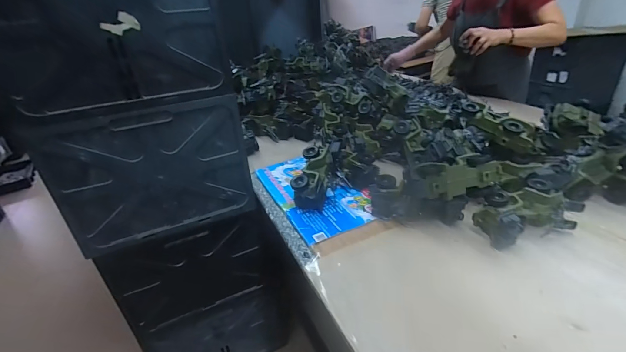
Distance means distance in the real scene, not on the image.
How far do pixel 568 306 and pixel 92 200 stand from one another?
3.159 ft

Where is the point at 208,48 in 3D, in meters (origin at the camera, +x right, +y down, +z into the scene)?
(-0.233, -0.286, 0.709)

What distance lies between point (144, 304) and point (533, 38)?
1.58 m

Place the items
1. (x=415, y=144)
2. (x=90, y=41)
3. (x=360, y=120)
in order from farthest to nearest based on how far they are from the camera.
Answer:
1. (x=360, y=120)
2. (x=415, y=144)
3. (x=90, y=41)

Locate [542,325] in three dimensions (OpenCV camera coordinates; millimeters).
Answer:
(350, 228, 482)

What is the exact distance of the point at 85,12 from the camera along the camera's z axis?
583 millimetres

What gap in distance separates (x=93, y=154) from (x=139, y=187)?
0.12 meters

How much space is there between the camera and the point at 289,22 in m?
1.93

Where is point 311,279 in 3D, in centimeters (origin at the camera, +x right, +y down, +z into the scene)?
(-0.4, 19.7, 60.0)

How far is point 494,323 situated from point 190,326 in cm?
87.9

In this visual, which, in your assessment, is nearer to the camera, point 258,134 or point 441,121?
point 441,121

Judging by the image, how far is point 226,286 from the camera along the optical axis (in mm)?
1007

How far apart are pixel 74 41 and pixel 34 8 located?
0.07m

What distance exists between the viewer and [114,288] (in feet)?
2.74

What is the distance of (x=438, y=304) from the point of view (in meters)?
0.51

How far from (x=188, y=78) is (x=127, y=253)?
47.0 cm

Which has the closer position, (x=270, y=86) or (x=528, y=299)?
(x=528, y=299)

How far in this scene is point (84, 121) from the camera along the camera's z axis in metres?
0.65

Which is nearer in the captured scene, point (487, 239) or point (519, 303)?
point (519, 303)

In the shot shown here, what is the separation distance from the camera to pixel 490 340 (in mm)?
463

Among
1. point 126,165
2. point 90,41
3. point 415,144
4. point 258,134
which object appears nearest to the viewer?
point 90,41

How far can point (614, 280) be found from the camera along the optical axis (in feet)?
1.78

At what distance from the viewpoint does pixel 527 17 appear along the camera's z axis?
117.6 centimetres
